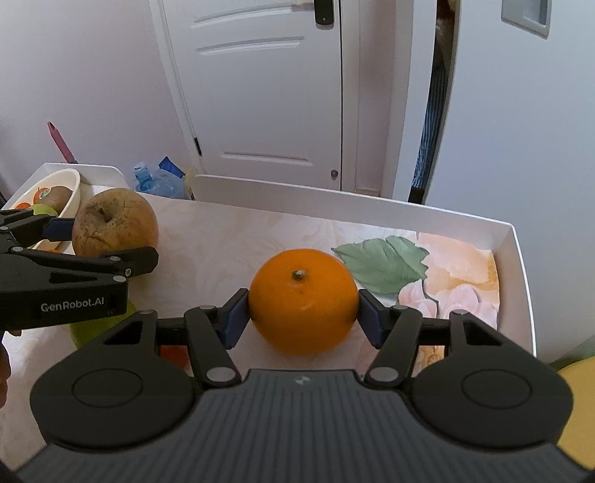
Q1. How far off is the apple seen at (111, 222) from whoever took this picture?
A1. Approximately 0.159 m

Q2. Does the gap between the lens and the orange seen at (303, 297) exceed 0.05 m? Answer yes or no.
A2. Yes

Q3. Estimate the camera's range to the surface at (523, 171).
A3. Approximately 0.201 m

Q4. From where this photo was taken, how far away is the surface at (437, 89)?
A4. Approximately 0.192 m

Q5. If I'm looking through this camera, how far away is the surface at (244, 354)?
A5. Approximately 0.157 m

